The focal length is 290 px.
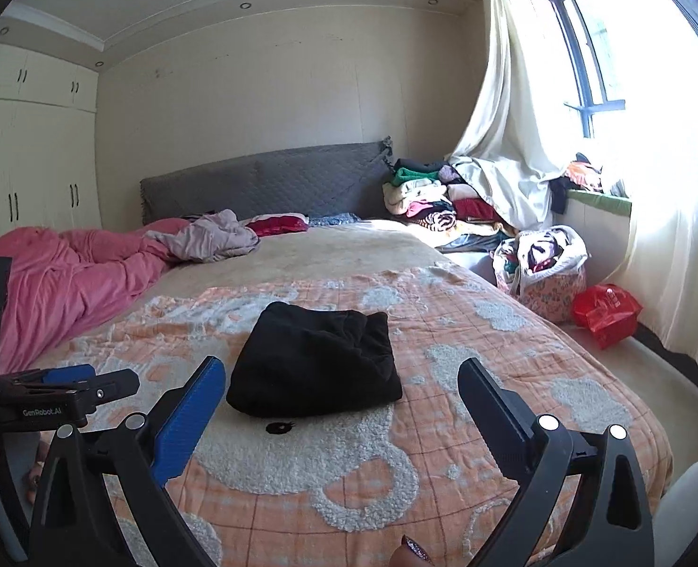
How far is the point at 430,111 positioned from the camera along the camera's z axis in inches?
86.19

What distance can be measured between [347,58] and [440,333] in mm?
2592

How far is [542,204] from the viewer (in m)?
1.527

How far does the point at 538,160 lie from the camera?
1.539m

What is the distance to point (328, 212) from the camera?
7.016 ft

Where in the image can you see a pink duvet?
(61, 282)

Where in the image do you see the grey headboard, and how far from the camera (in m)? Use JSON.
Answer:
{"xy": [258, 183], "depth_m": 2.078}

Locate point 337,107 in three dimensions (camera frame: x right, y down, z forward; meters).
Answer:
(-0.086, -1.497, 2.150)

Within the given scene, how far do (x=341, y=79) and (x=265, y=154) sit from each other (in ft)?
3.163

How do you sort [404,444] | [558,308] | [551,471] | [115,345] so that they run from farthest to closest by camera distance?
1. [558,308]
2. [115,345]
3. [404,444]
4. [551,471]

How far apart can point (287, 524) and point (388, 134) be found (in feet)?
8.461

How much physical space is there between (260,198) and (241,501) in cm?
215.9

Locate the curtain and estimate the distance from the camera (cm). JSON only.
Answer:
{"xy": [509, 136], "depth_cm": 168.4}

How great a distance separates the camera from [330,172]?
2.101m

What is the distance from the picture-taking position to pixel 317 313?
0.479 m

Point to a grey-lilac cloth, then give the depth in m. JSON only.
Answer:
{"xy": [211, 237], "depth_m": 1.224}

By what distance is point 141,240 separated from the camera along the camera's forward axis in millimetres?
1030

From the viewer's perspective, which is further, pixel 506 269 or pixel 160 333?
pixel 506 269

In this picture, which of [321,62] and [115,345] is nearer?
[115,345]

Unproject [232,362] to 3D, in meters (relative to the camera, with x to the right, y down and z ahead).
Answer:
(-0.189, 0.128, 0.433)

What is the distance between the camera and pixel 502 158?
1.700m

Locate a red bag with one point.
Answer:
[604,312]
